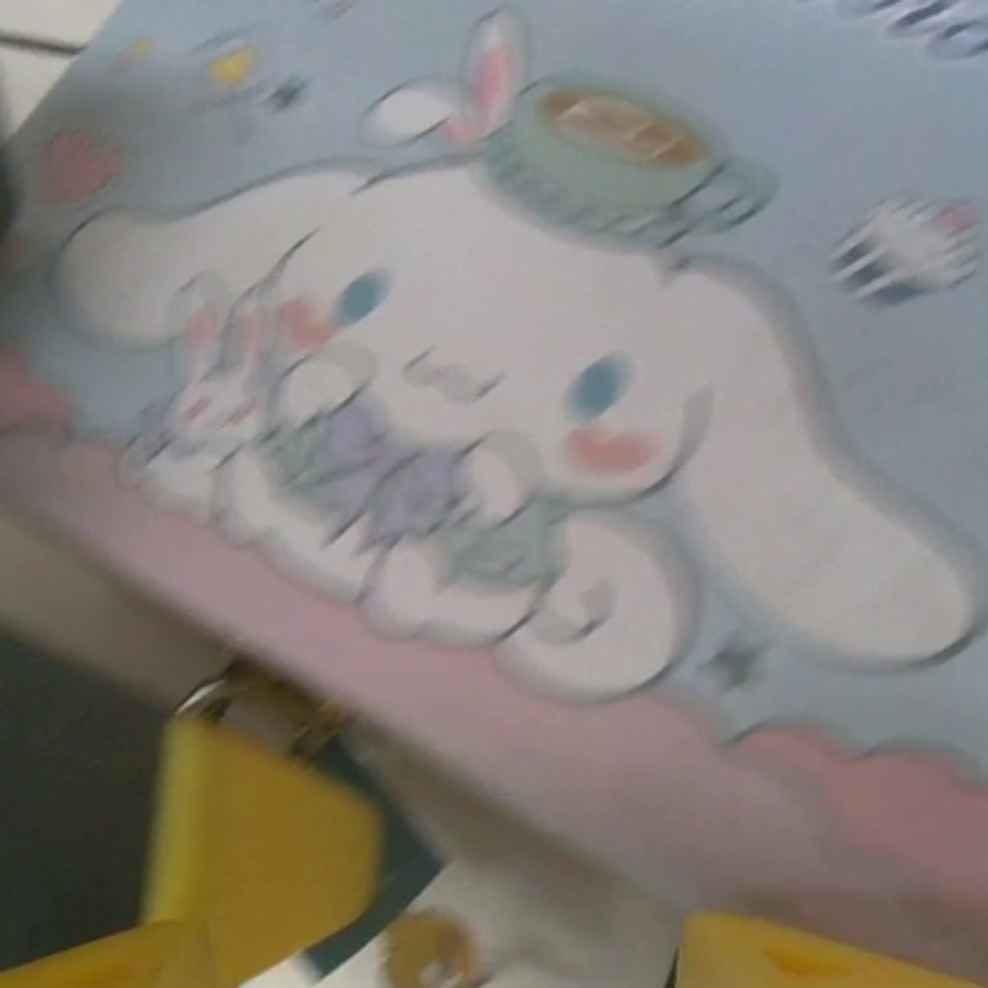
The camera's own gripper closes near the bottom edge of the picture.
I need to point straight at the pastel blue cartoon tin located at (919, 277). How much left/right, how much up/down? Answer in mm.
Right 56 millimeters and up 56 millimeters.
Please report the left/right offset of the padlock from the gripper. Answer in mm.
Left 3 millimeters.
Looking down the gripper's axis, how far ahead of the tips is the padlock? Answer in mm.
59 millimeters.
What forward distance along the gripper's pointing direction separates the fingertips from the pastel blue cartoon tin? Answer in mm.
53 millimeters.
